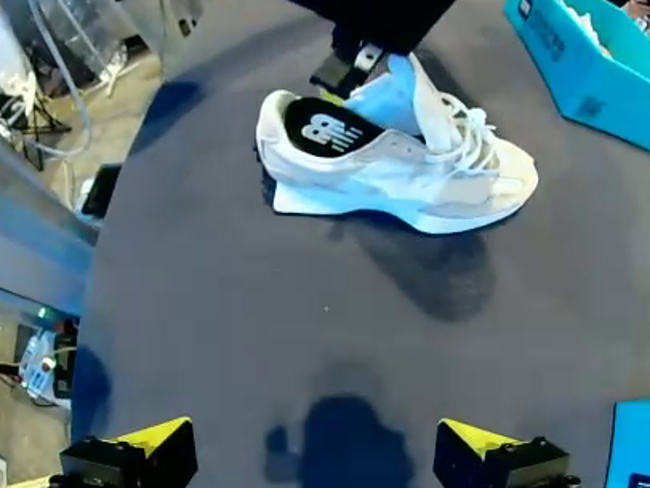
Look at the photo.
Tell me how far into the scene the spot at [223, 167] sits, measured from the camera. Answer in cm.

39.5

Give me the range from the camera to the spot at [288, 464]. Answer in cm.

25.8

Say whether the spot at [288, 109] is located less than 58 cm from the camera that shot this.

Yes

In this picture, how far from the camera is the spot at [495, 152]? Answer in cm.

28.8

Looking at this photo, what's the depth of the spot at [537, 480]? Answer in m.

0.053

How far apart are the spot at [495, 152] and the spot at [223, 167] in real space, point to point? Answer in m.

0.304

